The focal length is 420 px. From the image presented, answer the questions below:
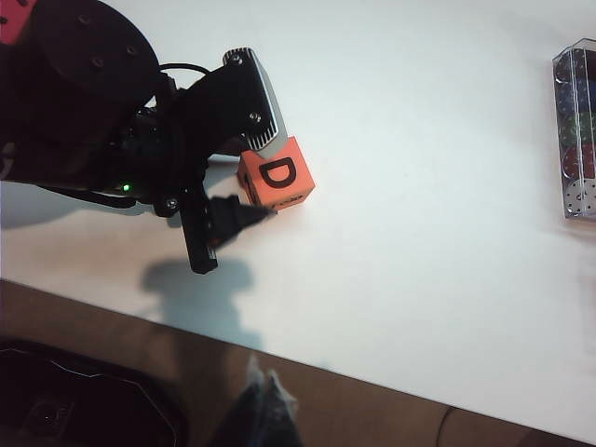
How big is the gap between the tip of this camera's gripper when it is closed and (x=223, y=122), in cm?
20.7

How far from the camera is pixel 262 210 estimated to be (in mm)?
352

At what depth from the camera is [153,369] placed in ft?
3.414

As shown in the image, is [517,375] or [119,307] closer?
[119,307]

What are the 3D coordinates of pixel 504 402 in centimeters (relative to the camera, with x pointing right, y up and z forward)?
(20.2, -18.2, 42.8)

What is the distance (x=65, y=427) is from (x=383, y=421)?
2.585 ft

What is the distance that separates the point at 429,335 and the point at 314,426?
843mm

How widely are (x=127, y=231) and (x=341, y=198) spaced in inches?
8.11

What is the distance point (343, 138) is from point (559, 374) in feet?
1.108

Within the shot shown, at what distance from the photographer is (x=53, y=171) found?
9.10 inches

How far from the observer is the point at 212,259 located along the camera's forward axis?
0.979 feet

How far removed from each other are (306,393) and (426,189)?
2.837 feet

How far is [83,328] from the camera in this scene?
1020 millimetres

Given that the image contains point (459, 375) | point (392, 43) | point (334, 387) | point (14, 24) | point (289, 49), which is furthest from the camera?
point (334, 387)

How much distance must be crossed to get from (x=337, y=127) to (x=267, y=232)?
0.450ft

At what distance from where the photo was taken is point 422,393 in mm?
411

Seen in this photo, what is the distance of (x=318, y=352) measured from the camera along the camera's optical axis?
1.301 feet

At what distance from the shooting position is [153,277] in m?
0.377

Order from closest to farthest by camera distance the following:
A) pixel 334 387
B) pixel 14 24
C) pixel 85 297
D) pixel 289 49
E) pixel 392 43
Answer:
pixel 14 24, pixel 85 297, pixel 289 49, pixel 392 43, pixel 334 387

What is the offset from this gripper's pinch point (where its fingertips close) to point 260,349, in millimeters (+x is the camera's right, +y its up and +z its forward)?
(-30, -79, 291)

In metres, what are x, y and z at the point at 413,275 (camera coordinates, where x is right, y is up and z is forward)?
(0.112, -0.054, 0.433)

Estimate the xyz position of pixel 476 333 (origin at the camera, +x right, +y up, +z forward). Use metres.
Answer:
(0.177, -0.115, 0.436)

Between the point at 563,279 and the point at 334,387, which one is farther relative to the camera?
the point at 334,387

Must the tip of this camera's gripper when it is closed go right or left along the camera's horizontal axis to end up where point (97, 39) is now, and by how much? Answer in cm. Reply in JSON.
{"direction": "left", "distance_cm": 8.6}

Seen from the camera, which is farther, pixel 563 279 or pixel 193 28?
pixel 563 279

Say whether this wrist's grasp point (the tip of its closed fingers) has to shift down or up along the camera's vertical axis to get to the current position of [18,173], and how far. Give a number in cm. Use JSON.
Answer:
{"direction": "up", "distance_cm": 6.3}

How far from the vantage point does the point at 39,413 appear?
0.852m
